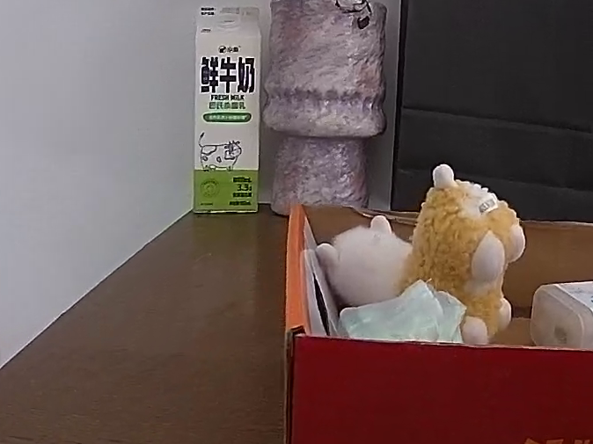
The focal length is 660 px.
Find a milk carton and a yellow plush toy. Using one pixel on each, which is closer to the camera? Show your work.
Milk carton: at (226, 36), depth ≈ 66.7 cm
Yellow plush toy: at (470, 235), depth ≈ 31.9 cm
Compare the depths: 31.9 < 66.7
Closer to the camera: yellow plush toy
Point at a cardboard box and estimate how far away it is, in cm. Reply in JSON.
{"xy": [387, 425], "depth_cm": 22.9}
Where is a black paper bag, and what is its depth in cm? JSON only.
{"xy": [519, 40], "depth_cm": 60.8}
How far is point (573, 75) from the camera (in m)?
0.605
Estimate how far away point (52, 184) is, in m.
0.858
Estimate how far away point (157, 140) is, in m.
0.816
